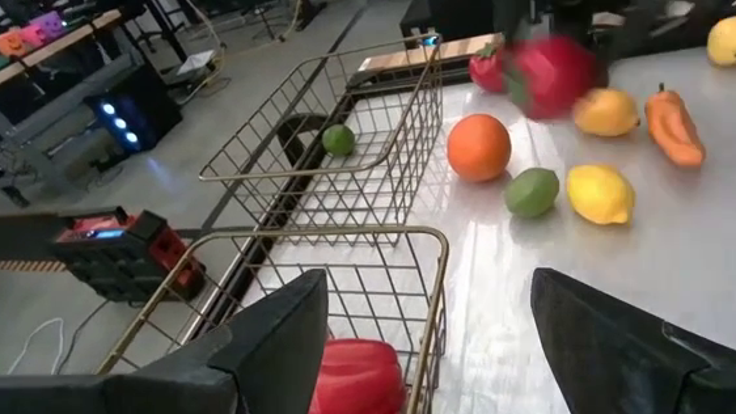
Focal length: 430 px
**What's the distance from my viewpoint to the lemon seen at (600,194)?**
about 0.370 m

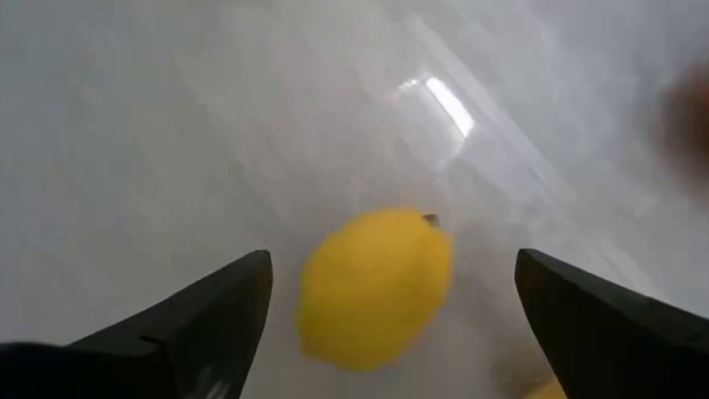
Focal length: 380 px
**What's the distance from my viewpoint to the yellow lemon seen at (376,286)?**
about 0.144 m

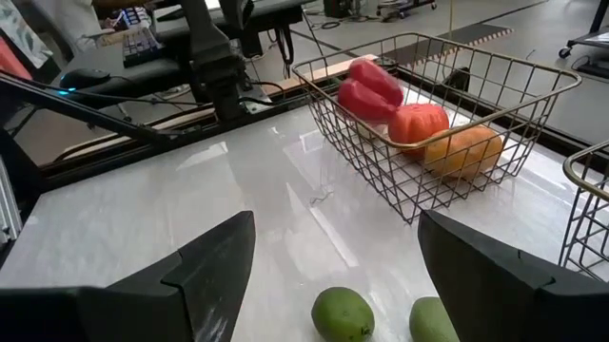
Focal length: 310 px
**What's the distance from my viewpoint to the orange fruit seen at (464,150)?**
about 0.357 m

